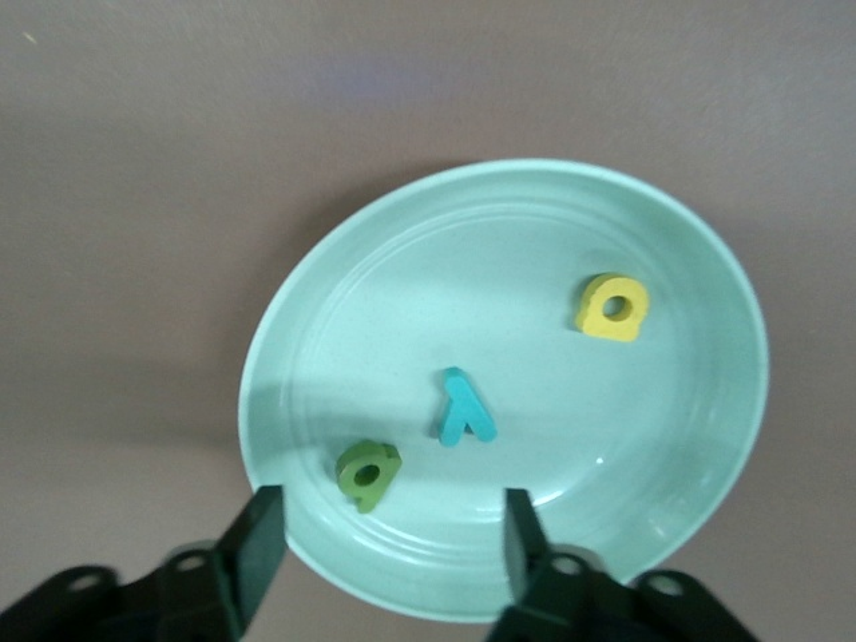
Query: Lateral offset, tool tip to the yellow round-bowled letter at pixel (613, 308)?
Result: right by 8.2 cm
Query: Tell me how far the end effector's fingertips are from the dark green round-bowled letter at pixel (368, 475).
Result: around 5.8 cm
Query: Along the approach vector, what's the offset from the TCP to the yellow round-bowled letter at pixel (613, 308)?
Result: around 4.4 cm
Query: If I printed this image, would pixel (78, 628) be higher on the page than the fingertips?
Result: no
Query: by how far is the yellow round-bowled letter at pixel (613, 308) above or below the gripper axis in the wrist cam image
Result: up by 6.1 cm
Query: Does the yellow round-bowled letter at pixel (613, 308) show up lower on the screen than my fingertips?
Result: no
